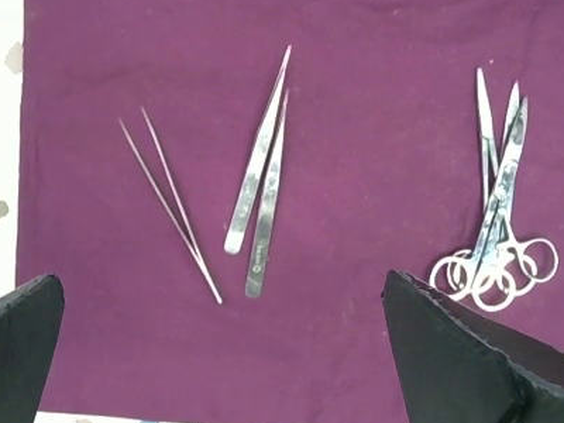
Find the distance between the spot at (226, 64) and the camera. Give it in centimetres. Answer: 33.0 cm.
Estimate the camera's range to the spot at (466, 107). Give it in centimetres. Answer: 34.6 cm.
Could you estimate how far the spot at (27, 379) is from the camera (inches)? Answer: 4.8 in.
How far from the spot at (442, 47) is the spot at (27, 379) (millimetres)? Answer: 301 mm.
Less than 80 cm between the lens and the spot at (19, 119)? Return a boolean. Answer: True
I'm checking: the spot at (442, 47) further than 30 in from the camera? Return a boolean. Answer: False
